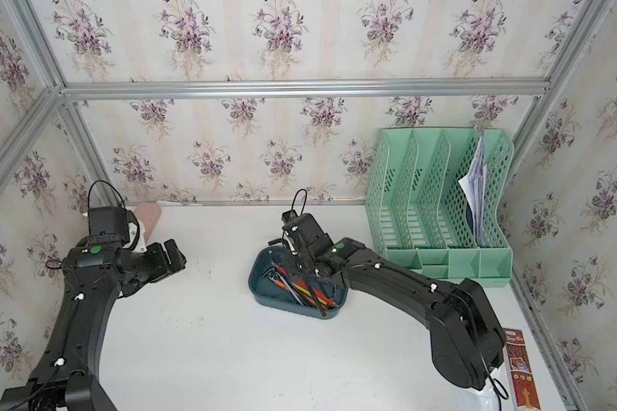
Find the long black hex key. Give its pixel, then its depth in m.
(288, 285), 1.016 m
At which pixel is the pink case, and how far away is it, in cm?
(148, 211), 117.7 cm
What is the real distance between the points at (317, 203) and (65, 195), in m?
0.72
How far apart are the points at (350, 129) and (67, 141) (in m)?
0.76
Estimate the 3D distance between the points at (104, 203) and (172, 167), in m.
0.25
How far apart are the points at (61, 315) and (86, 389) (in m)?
0.12
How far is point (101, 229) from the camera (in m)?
0.64
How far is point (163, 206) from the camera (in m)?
1.24
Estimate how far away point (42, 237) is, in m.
0.93
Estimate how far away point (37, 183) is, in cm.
90.8
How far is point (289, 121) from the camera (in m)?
1.07
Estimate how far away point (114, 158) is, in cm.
114.0
